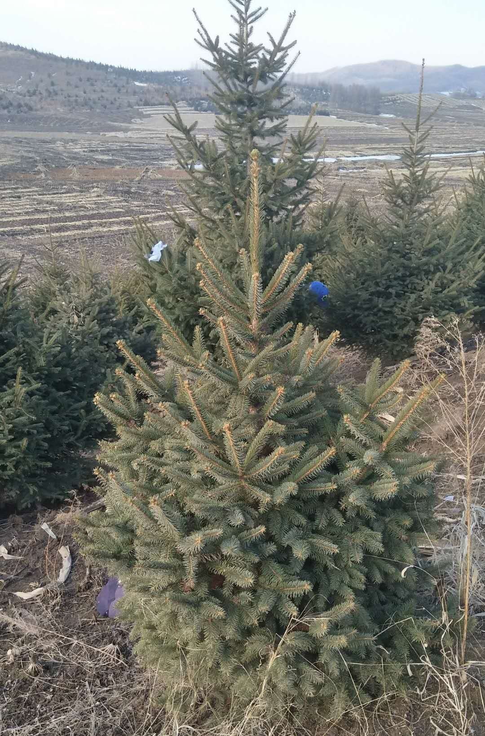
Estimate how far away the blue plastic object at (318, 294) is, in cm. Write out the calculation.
Edges: (310, 283), (326, 301)
Real size ≈ 31.2 cm
Size in pixels = √((326 − 310)² + (301 − 283)²) = 24 px
Focal length ≈ 530 px
Depth = focal length × real size ÷ size in pixels = 530 × 31.2 ÷ 24 = 689.0 cm
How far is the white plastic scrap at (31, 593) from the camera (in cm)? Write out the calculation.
Edges: (14, 594), (45, 588)
Real size ≈ 19.6 cm
Size in pixels = √((45 − 14)² + (594 − 588)²) = 32 px
Depth = focal length × real size ÷ size in pixels = 530 × 19.6 ÷ 32 = 324.6 cm
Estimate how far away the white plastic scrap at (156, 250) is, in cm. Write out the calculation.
Edges: (162, 241), (148, 262)
Real size ≈ 28.1 cm
Size in pixels = √((162 − 148)² + (262 − 241)²) = 25 px
Depth = focal length × real size ÷ size in pixels = 530 × 28.1 ÷ 25 = 595.7 cm
